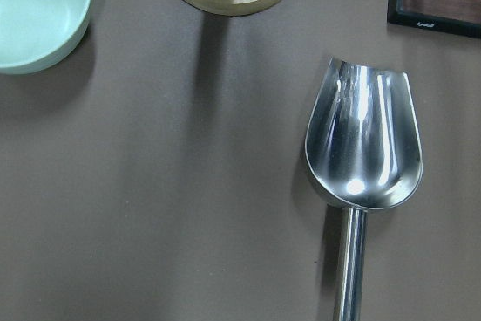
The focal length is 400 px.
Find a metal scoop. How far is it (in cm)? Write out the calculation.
Position in the image: (362, 140)
Edges: (326, 200), (416, 186)
Size in the image = √((416 - 326)² + (200 - 186)²) = 91 px
Real size ≈ 7.3 cm
Distance = focal length · real size / size in the image = 400 · 7.3 / 91 = 32.1 cm
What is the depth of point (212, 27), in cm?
37.9
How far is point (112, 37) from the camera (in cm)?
37.2
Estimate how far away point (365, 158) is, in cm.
34.2
